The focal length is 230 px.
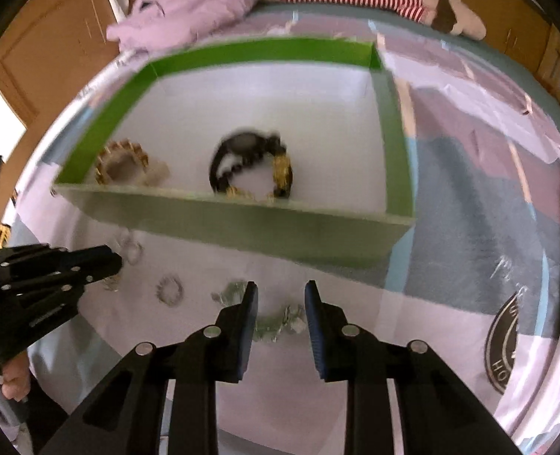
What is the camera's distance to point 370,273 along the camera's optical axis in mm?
145

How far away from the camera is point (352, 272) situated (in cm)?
14.7

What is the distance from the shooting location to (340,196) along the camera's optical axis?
17.1 centimetres

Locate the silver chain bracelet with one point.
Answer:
[277,323]

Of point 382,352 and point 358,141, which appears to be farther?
point 358,141

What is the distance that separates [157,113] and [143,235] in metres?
0.19

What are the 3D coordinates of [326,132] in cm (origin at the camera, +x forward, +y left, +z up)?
(20.1, -4.4, 9.0)

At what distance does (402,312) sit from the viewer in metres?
0.13

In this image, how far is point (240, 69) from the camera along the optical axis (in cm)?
22.1

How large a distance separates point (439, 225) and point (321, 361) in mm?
147

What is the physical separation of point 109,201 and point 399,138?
7.30 inches

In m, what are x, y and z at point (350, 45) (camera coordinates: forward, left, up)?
(0.167, -0.070, 0.183)

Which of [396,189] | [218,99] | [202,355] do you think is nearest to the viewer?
[202,355]

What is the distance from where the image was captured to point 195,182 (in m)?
0.19

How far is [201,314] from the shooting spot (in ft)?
0.48

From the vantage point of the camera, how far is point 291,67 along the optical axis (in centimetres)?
20.8

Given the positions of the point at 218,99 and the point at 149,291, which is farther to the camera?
the point at 218,99

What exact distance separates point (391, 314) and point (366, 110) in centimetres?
20.0
